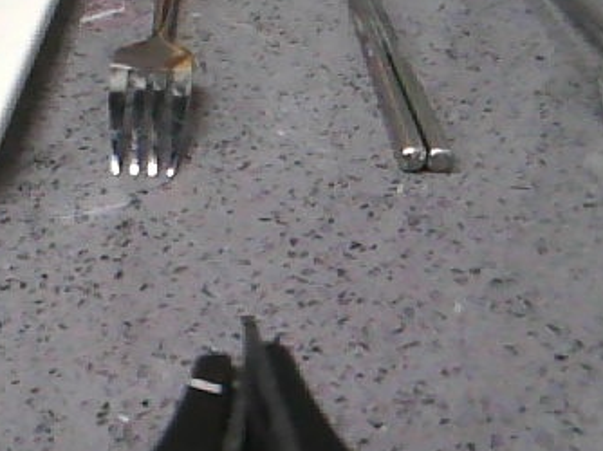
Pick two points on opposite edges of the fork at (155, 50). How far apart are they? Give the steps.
Real size ≈ 2.1 cm
Endpoints: (125, 46), (193, 56)
Size in the image = √((193 - 125)² + (56 - 46)²) = 69 px
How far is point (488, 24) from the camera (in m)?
0.318
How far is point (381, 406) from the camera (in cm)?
17.4
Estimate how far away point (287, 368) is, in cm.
10.7
